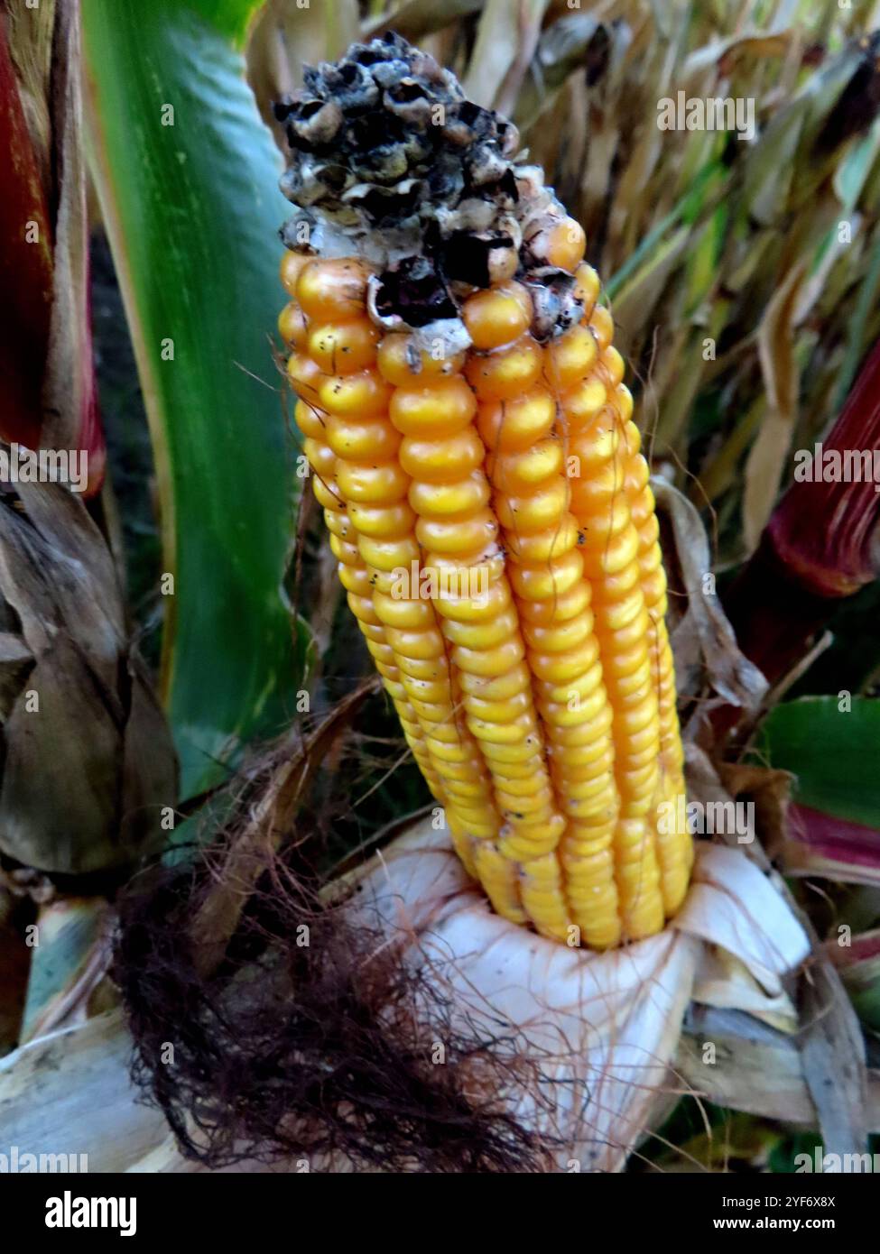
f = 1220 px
<question>How do the white husk at pixel (587,990) and the corn cob compare, which is closer to the camera?</question>
<answer>the corn cob</answer>
<question>distance camera point (88,773)
Roughly is fine. Don't use digits.</question>
<answer>ten inches</answer>
<question>distance from camera to point (874,520)? Roughly is fine. Don't use digits.</question>
<answer>ten inches</answer>
<question>How far is the corn cob at pixel (484,493) away from the white husk at pixel (587,990)? Roughly is fine. Don't use digits.</question>
<answer>five inches</answer>
